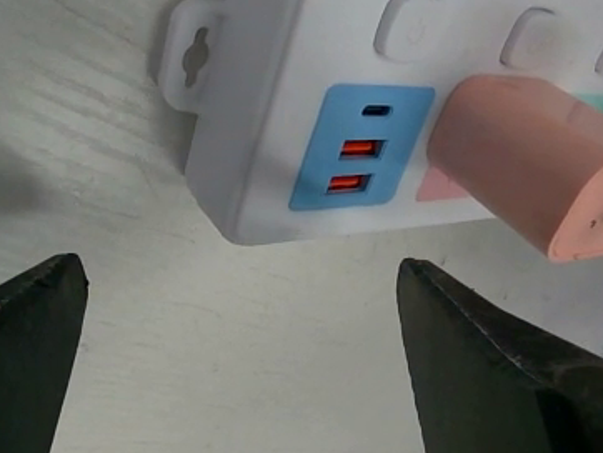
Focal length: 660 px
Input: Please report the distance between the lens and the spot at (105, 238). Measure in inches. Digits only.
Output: 6.8
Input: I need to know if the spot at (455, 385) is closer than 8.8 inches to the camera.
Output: Yep.
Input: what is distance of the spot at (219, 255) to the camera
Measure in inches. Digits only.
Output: 7.9
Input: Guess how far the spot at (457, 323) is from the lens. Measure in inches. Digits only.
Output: 4.2
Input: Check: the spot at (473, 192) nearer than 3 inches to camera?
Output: Nope.
